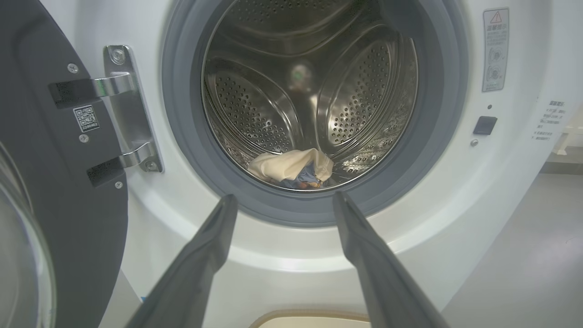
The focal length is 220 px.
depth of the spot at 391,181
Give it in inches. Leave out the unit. 12.3
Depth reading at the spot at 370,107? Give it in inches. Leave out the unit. 24.4
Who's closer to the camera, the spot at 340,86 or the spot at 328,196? spot at 328,196
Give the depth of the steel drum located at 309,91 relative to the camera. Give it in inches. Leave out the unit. 22.6
